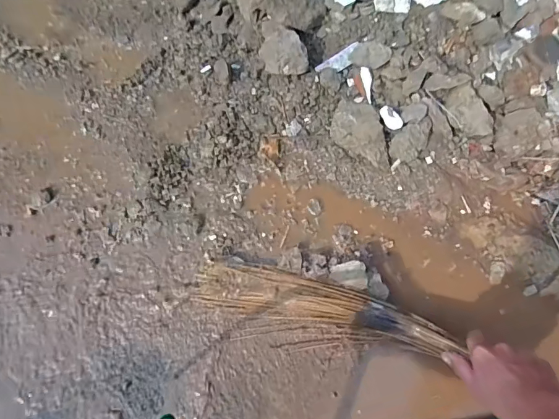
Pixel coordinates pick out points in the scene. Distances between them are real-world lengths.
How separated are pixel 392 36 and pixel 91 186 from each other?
24.75 inches

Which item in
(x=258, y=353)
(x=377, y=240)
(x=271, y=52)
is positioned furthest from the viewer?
(x=271, y=52)

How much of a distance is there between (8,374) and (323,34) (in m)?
0.802

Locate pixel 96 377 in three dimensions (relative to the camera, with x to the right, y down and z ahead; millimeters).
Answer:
(-276, 254, 586)

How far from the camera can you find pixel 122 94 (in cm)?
78.4

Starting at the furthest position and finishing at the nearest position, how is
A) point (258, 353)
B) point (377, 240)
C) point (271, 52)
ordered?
1. point (271, 52)
2. point (377, 240)
3. point (258, 353)

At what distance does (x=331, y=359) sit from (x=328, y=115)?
43.6cm

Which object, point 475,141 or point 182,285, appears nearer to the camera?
point 182,285

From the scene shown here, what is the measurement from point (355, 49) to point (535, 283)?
522 mm

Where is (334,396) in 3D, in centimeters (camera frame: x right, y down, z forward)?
(8.2, 28.0, 57.4)

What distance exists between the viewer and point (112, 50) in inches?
32.60

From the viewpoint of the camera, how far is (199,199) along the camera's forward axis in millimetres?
686

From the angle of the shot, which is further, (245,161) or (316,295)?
(245,161)

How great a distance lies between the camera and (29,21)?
857mm

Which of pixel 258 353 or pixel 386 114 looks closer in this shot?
pixel 258 353

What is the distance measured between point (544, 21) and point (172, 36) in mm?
738

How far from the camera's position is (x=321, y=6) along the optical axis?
2.499 feet

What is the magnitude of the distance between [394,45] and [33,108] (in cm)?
71.1

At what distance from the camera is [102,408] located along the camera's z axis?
569 mm

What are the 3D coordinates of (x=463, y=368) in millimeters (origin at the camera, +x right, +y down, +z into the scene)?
(249, 215, 516)

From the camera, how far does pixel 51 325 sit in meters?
0.608

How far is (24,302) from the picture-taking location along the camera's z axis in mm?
621

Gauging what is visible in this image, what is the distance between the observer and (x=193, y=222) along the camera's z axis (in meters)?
0.670
